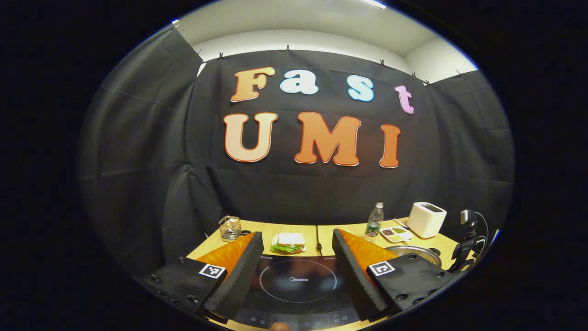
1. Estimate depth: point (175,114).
I'd estimate 0.563m.
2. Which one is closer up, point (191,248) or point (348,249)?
point (348,249)
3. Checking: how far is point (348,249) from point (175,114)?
I get 0.934m.
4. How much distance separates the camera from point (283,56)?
0.739m.
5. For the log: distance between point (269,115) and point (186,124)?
That's roughly 0.513m.
